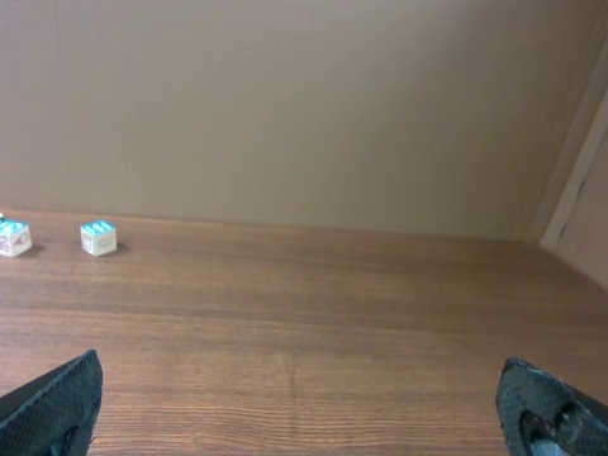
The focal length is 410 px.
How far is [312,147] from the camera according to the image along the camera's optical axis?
2.012 feet

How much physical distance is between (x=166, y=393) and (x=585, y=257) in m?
0.667

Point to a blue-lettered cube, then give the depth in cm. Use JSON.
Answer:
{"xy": [99, 237], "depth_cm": 48.9}

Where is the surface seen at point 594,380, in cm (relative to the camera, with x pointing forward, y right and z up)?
(41.4, 29.3, -15.4)

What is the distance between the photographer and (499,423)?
0.344 meters

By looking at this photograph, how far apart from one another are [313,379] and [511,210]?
1.724 ft

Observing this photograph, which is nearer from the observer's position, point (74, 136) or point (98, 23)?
point (98, 23)

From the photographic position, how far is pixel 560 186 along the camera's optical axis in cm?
70.9

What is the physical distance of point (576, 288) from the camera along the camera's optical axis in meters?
0.598

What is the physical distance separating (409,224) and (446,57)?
0.263 meters

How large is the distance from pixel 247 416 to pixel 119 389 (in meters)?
0.104

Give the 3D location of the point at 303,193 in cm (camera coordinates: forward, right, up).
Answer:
(64.2, -0.1, 5.4)

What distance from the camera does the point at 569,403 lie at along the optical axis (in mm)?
72

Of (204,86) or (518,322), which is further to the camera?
(204,86)

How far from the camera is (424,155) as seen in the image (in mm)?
646

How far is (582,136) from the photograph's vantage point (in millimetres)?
674

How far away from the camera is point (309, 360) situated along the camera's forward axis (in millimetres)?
382

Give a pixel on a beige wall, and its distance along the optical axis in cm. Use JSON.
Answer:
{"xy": [278, 114], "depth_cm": 58.5}

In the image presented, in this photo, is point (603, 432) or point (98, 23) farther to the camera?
point (98, 23)
